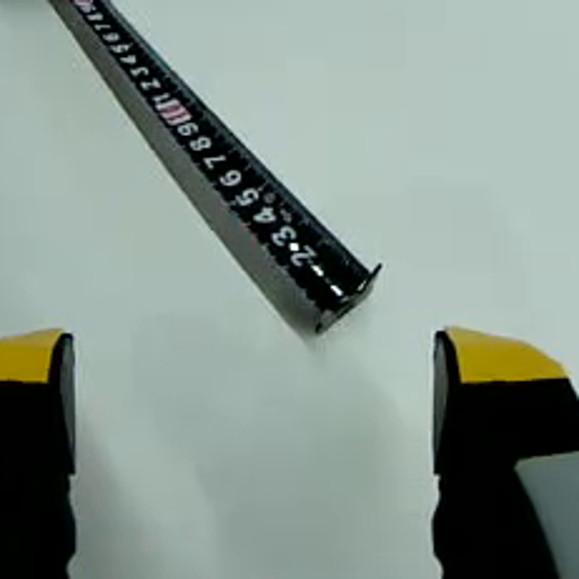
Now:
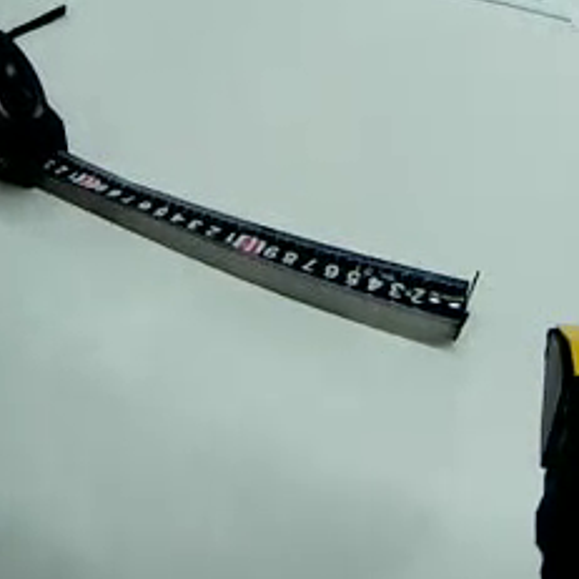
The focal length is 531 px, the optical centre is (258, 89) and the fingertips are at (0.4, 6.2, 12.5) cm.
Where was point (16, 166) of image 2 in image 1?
out of view
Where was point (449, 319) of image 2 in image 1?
[316, 306]
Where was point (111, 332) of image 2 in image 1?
[9, 146]
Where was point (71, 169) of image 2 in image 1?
out of view
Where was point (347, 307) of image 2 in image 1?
[223, 226]
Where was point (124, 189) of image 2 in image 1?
[106, 15]
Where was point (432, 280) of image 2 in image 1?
[330, 246]
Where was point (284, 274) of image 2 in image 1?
[182, 159]
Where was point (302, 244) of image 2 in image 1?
[223, 135]
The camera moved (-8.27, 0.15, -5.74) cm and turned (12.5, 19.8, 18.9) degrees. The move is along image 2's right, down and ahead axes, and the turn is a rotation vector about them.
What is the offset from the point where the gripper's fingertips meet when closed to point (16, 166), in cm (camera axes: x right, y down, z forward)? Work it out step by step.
Same point in image 1: out of view, so can't triangulate
Depth by eye ≈ 26.9 cm
Right of the camera ≈ -13.3 cm
Down from the camera ≈ 4.2 cm
Offset = (right, down, depth) - fingertips = (-13.3, 4.2, 26.9) - (0.4, 6.2, 12.5) = (-13.7, -2.0, 14.4) cm
Would closing now pinch that exact spot? no
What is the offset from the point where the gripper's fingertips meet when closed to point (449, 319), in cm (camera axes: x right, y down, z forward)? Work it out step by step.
Same point in image 1: (316, 306)
Lens distortion: too large to triangulate
Depth by eye ≈ 18.9 cm
Right of the camera ≈ 7.7 cm
Down from the camera ≈ 9.2 cm
Offset = (right, down, depth) - fingertips = (7.7, 9.2, 18.9) - (0.4, 6.2, 12.5) = (7.3, 3.0, 6.4) cm
Would closing now pinch that exact spot? no
